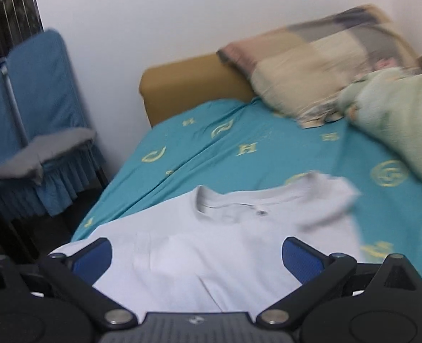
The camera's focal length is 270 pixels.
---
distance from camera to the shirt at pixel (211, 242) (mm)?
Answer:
The shirt at pixel (211, 242) appears at a camera distance of 345 millimeters.
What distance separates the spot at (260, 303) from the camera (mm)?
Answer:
In camera coordinates, the spot at (260, 303) has a depth of 248 millimeters.
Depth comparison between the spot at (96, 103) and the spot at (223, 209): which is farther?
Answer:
Of the spot at (96, 103) and the spot at (223, 209), the more remote from the camera is the spot at (96, 103).
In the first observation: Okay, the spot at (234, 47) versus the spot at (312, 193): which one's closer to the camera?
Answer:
Of the spot at (234, 47) and the spot at (312, 193), the camera is closer to the spot at (312, 193).
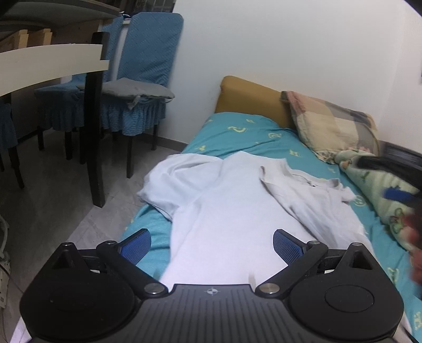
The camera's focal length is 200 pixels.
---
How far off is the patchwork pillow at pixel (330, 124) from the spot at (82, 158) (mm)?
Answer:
The vector from the spot at (82, 158) to the patchwork pillow at pixel (330, 124) has a length of 1350 millimeters.
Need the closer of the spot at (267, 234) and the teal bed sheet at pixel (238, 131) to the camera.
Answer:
Depth-wise, of the spot at (267, 234) and the teal bed sheet at pixel (238, 131), the nearer is the spot at (267, 234).
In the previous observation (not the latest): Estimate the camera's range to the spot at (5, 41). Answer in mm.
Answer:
From the look of it, the spot at (5, 41) is 992 millimeters from the camera.
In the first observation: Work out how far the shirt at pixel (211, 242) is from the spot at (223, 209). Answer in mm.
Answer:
A straight line from the shirt at pixel (211, 242) to the spot at (223, 209) would be 70 millimeters long.
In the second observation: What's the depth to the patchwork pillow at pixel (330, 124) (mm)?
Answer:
The depth of the patchwork pillow at pixel (330, 124) is 810 millimeters.
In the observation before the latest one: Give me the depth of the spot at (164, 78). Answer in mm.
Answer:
The spot at (164, 78) appears at a camera distance of 917 millimeters.
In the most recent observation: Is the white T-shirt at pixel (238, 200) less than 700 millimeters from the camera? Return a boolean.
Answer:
True
